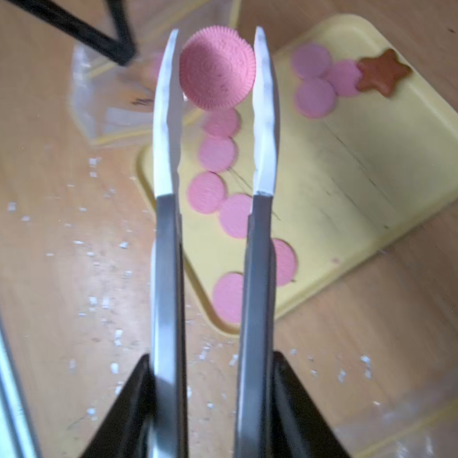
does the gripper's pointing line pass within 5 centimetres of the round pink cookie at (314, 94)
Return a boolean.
false
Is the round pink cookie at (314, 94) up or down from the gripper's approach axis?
up
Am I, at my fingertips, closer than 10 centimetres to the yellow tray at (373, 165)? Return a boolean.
false
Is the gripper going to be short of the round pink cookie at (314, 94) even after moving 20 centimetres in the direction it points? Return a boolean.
true
